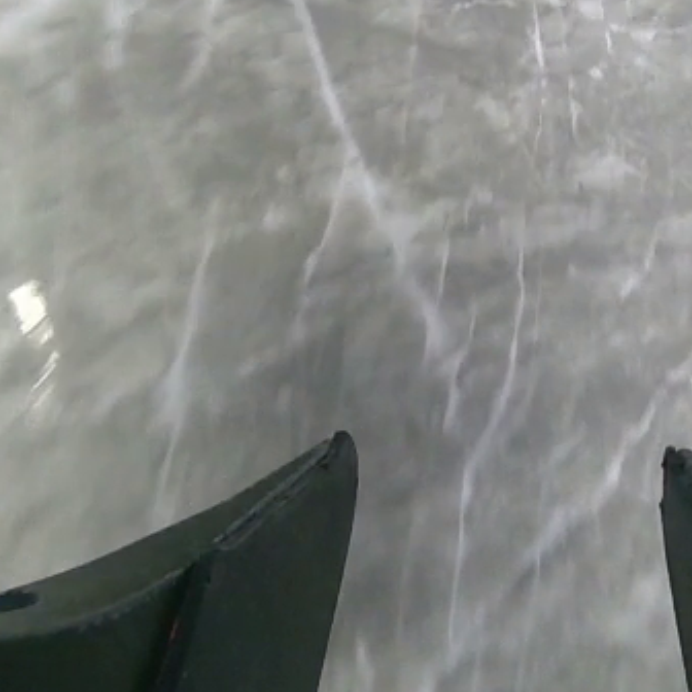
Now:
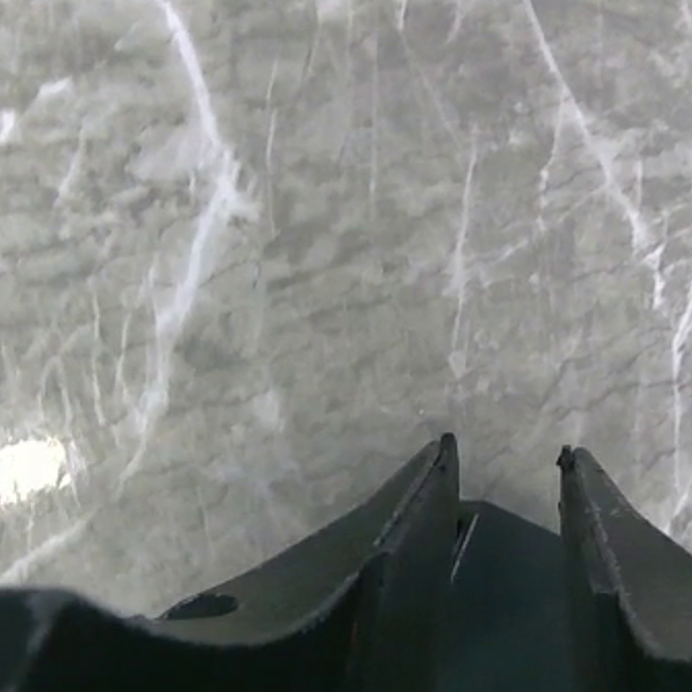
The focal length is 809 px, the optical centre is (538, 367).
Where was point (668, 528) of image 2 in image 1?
[432, 688]
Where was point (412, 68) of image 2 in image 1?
[128, 124]
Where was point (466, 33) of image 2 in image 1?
[214, 74]
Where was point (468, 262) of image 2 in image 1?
[190, 383]
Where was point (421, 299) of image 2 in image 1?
[116, 437]
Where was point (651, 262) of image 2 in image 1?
[448, 371]
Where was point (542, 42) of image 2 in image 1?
[326, 84]
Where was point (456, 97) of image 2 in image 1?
[191, 163]
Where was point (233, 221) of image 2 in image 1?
out of view
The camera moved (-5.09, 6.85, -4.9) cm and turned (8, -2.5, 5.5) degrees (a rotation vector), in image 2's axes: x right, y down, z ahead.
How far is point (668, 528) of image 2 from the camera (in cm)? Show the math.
Same point in image 1: (432, 688)
Lens distortion: small
Corrected for the turn = (432, 688) rotated by (-8, 2.5, -5.5) degrees = (500, 833)
Disparity in y = 833 - 528 = 305 px
Pixels from centre = 833 - 367 = 466 px
Depth = (focal length × move down - pixels from centre × move ahead) / disparity = (809 × 6.85 - 466 × (-4.9)) / 305 = (5541.65 - (-2283.4)) / 305 = 7825.05 / 305 = 25.7 cm
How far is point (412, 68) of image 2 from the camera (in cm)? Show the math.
Same point in image 1: (128, 124)
Lens distortion: small
Corrected for the turn = (128, 124) rotated by (-8, 2.5, -5.5) degrees = (167, 283)
Disparity in x = 167 - 412 = -245 px
Pixels from centre = 167 - 538 = -371 px
Depth = (focal length × move right - pixels from centre × move ahead) / disparity = (809 × (-5.09) - (-371) × (-4.9)) / (-245) = (-4117.81 - 1817.9) / (-245) = -5935.71 / (-245) = 24.2 cm
